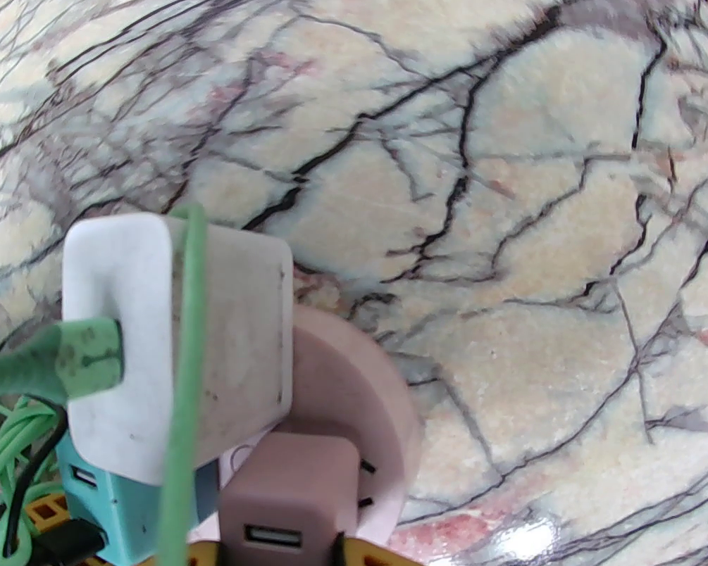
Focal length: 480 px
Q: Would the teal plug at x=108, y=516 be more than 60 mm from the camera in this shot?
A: yes
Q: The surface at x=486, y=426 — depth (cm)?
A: It's roughly 17.3 cm from the lens.
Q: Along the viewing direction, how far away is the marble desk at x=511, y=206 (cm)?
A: 18.5 cm.
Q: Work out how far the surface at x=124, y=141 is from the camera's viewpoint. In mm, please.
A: Roughly 206 mm from the viewpoint.
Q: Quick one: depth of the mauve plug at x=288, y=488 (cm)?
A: The camera is 8.0 cm from the mauve plug at x=288, y=488.
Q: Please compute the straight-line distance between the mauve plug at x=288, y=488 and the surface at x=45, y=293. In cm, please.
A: About 18.6 cm, straight-line.
